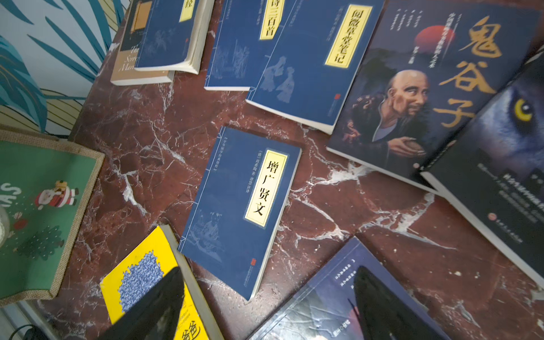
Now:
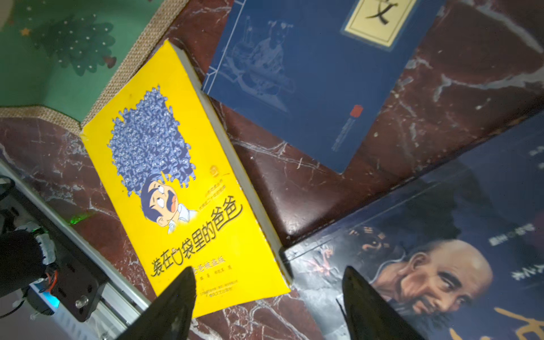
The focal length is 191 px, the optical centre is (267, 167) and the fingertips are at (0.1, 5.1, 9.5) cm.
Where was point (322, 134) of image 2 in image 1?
[238, 276]
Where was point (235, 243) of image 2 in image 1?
out of view
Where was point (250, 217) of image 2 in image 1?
[204, 335]
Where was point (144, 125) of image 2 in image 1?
[142, 275]
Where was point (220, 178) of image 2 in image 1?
[186, 309]
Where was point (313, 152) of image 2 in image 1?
[235, 287]
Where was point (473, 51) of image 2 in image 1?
[306, 221]
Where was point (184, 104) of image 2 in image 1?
[167, 261]
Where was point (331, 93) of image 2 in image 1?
[241, 250]
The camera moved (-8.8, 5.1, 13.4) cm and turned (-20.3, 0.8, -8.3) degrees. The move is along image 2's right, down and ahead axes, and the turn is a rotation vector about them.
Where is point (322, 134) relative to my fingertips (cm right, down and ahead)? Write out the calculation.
In image 1: (238, 276)
Lens distortion: small
With the camera's turn undone = (238, 276) rotated by (20.3, -0.8, 8.3) degrees = (230, 194)
Shift in x = 230 − 322 = -92 px
Pixels from centre = 230 − 267 = -37 px
Depth = (focal length × move right − pixels from centre × move ahead) ÷ shift = (191 × (-8.8) − (-37) × 13.4) ÷ (-92) = (-1680.8 − (-495.8)) ÷ (-92) = -1185 ÷ (-92) = 12.9 cm
Right of the camera ≈ 3.7 cm
Down from the camera ≈ -2.0 cm
Offset = (right, down, depth) − fingertips = (3.7, -2.0, 12.9) − (0.1, 5.1, 9.5) = (3.6, -7.1, 3.4) cm
Between the fingers? no
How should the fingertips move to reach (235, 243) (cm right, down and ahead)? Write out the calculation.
In image 1: out of view, so can't triangulate
Estimated depth ≈ 16.2 cm
Right of the camera ≈ -2.6 cm
Down from the camera ≈ 6.0 cm
Offset = (right, down, depth) − fingertips = (-2.6, 6.0, 16.2) − (0.1, 5.1, 9.5) = (-2.7, 0.9, 6.7) cm
Between the fingers? no
